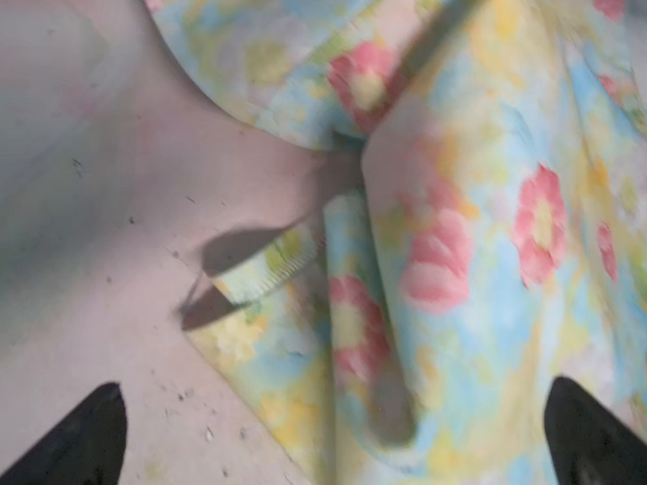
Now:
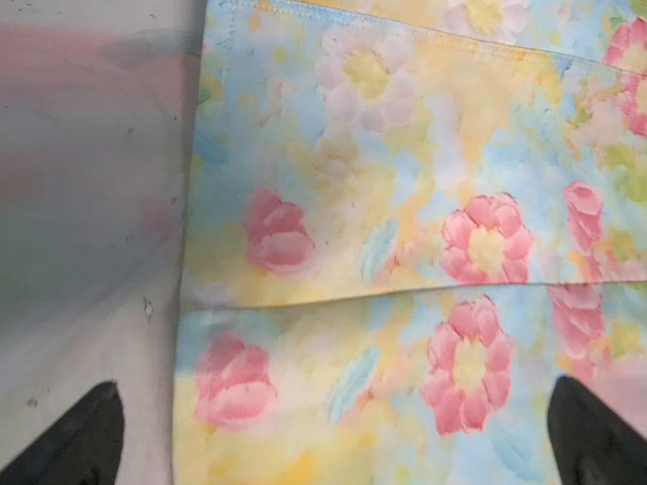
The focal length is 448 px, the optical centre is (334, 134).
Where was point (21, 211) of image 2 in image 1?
out of view
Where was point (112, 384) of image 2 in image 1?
[52, 220]
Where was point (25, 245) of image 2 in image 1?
out of view
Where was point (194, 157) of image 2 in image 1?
[108, 50]
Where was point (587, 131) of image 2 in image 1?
hidden
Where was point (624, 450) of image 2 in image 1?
on the gripper
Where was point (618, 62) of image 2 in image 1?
out of view
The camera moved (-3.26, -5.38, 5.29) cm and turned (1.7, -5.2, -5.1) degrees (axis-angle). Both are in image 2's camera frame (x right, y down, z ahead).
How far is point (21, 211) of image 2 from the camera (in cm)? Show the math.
Match in image 1: out of view, so can't triangulate
Depth ≈ 17.6 cm
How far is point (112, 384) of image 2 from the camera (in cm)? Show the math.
Match in image 1: (52, 220)
Lens distortion: small, but non-square pixels can throw off triangulation
Depth ≈ 16.6 cm
